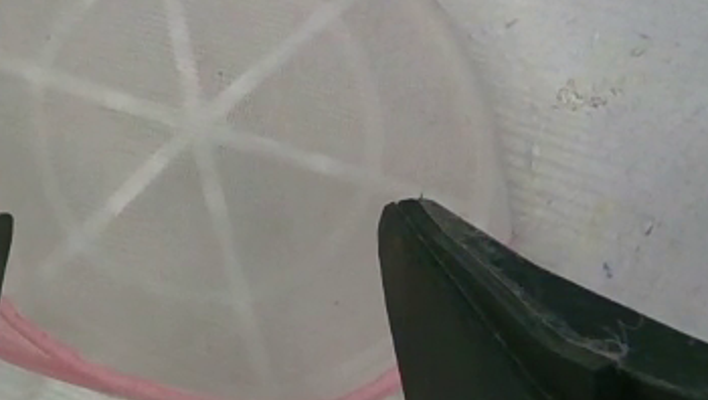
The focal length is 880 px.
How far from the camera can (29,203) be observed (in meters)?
0.218

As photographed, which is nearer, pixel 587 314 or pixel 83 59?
pixel 587 314

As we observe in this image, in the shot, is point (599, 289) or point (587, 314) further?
point (599, 289)

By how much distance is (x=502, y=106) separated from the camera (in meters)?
0.277

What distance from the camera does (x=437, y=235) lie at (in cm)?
12.6

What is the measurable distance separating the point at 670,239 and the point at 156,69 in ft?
0.500

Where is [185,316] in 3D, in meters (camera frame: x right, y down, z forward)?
(-0.042, 0.029, 0.220)

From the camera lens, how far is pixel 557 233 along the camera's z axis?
27.1cm

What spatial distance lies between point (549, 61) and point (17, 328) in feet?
0.570

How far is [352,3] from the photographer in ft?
0.747

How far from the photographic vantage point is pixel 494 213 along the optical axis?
263 millimetres

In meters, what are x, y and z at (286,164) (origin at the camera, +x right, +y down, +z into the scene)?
(-0.017, -0.009, 0.217)

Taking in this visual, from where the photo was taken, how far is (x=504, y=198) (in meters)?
0.270

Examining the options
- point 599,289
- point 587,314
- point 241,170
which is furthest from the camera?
point 599,289

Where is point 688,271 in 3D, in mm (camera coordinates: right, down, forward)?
(91, 19, 265)

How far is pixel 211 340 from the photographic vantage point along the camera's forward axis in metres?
0.222

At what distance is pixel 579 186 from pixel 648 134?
0.080 ft

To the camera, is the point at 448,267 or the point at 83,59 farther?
the point at 83,59

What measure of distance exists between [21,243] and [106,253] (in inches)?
0.94

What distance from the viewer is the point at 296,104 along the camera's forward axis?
219 millimetres

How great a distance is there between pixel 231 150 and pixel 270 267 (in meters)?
0.030

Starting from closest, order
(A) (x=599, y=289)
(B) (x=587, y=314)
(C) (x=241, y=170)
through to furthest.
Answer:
(B) (x=587, y=314) < (C) (x=241, y=170) < (A) (x=599, y=289)

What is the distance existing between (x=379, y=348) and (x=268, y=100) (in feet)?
0.221
